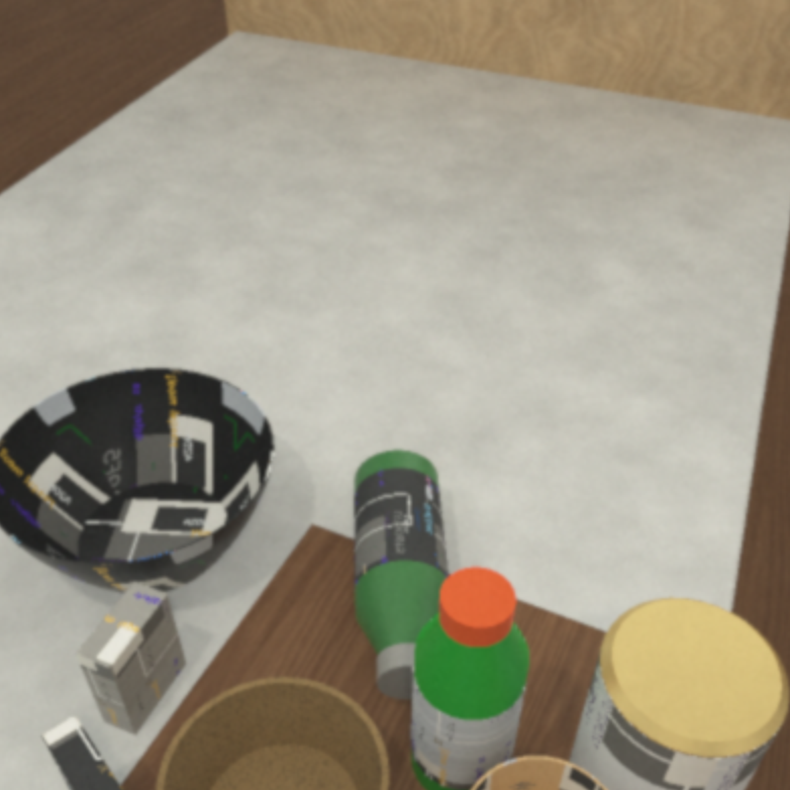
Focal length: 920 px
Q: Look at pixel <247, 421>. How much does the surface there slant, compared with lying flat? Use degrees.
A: 70 degrees
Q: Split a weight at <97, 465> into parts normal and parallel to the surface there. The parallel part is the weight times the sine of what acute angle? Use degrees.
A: 59 degrees
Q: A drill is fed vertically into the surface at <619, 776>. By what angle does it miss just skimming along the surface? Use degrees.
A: 0 degrees
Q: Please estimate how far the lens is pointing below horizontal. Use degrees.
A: 40 degrees
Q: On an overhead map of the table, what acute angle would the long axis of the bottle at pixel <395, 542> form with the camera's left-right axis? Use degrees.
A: 88 degrees
